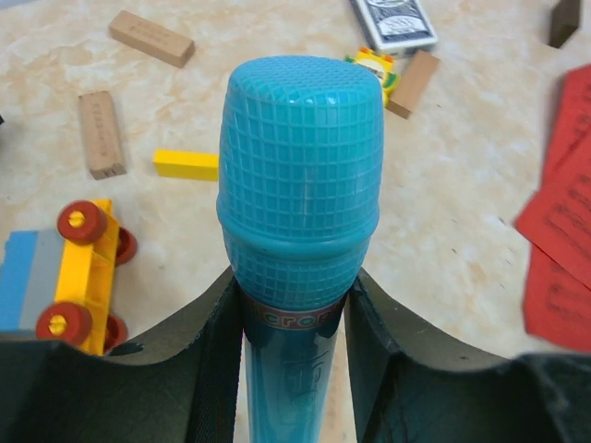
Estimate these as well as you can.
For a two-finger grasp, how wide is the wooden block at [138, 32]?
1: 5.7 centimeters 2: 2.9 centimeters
2
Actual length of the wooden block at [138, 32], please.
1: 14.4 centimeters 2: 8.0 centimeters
2
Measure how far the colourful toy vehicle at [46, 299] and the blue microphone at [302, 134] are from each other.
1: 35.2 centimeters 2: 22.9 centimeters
2
